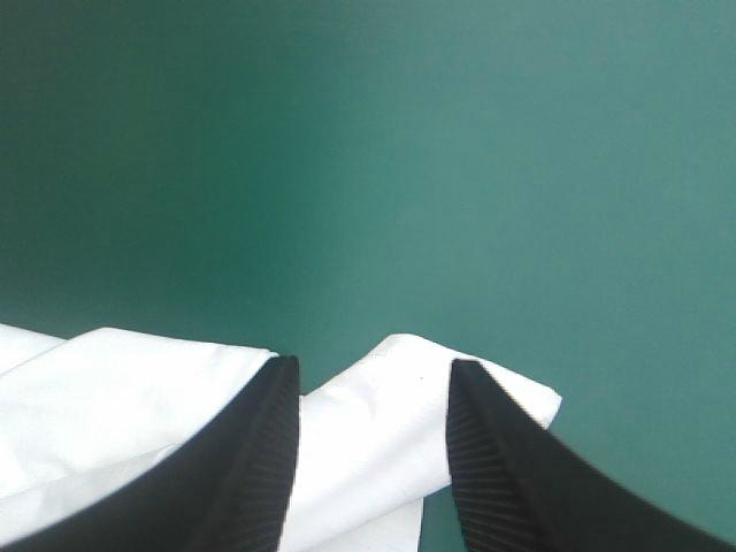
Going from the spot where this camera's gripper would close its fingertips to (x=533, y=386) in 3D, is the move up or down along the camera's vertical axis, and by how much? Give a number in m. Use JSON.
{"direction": "down", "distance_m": 0.034}

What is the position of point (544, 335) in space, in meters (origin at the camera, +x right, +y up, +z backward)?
(0.086, -0.042, -0.277)

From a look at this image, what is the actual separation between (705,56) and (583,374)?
171 millimetres

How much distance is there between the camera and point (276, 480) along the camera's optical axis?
9.9 centimetres

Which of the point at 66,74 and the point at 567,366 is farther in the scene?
the point at 66,74

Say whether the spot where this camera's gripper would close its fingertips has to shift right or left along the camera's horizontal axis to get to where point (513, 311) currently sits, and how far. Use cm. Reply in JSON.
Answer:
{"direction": "right", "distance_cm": 7.1}

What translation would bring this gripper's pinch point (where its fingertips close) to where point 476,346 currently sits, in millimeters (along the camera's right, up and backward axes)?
(53, -16, -158)

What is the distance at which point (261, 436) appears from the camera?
88 mm

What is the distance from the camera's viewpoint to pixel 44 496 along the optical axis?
11.36 inches

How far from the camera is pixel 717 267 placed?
0.888ft

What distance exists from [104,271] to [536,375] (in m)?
0.23

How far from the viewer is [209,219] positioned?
313mm

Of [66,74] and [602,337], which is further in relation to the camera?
[66,74]

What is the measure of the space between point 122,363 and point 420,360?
0.502ft

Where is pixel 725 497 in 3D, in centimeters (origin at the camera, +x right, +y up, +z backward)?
(16.0, -11.1, -25.6)

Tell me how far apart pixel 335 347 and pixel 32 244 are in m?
0.18

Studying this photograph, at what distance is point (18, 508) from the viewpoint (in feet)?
0.95

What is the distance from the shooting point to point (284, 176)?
1.022ft

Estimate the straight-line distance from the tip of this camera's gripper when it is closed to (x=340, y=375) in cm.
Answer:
16.3

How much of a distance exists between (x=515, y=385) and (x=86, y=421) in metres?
0.22

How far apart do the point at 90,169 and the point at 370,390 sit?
0.666 feet

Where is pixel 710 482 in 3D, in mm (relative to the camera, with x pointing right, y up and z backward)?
(154, -105, -257)

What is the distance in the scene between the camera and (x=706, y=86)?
0.936 feet

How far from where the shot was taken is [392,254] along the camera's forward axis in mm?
295
